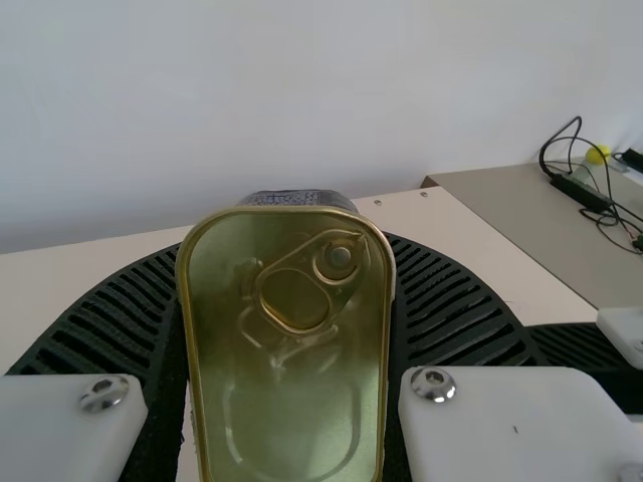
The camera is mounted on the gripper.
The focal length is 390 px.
Q1. At what distance from the camera does the point at [12, 224] appear? Use cm. Just the number.
A1. 41

Q2. Estimate depth: the point at [67, 125]. Use cm. Just the number.
A2. 39

Q3. Determine whether the point at [591, 131] is positioned at a distance of less than 52 centimetres from the camera.
A3. No.

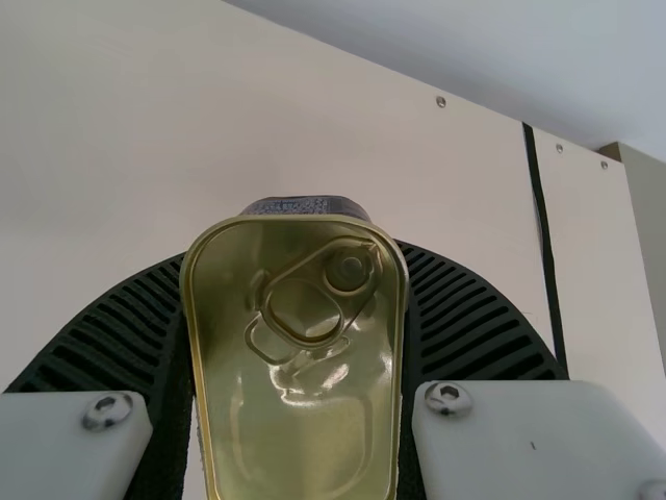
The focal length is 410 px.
Q4. At what distance from the camera does the point at [551, 147] appear? Use cm. Just the number.
A4. 60

Q5. Estimate depth: the point at [36, 82]. Use cm. Just the number.
A5. 26

Q6. Determine whether the point at [455, 35] is positioned at a distance of less than 20 centimetres from the camera.
A6. No.

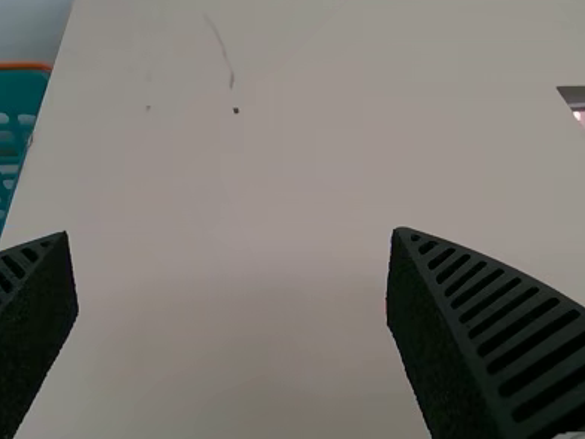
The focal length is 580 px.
Q7. At what distance from the camera does the point at [206, 290] appear? Use cm. Just the number.
A7. 29

Q8. Estimate depth: the point at [40, 189]. Use cm. Just the number.
A8. 33

Q9. Determine whether the point at [332, 100] is positioned at a distance of less than 85 centimetres from the camera.
A9. Yes.

